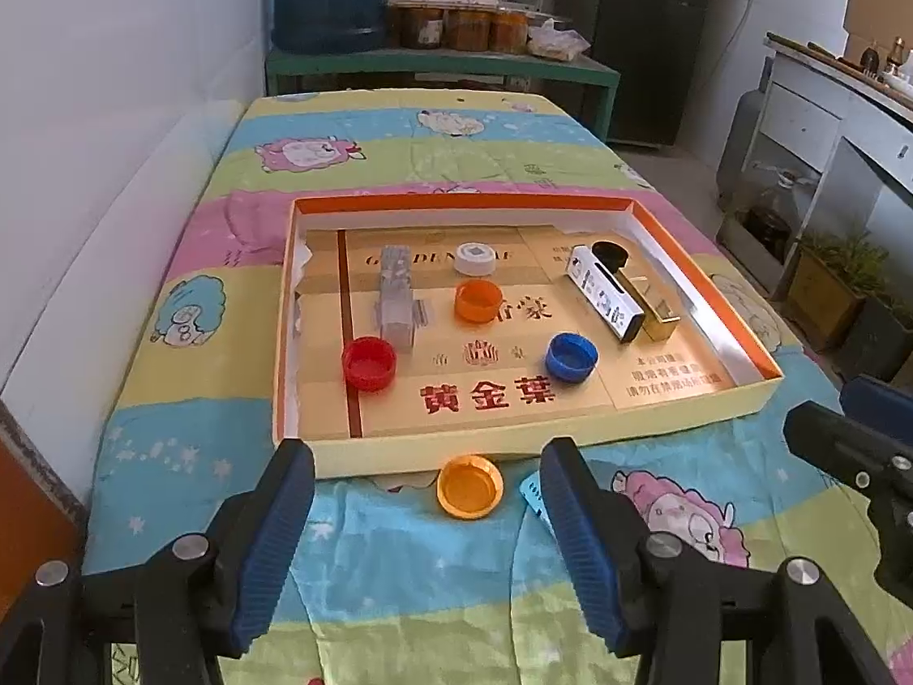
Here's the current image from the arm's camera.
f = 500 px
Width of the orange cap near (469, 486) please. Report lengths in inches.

1.2 inches.

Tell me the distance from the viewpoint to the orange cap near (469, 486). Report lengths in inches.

9.0 inches.

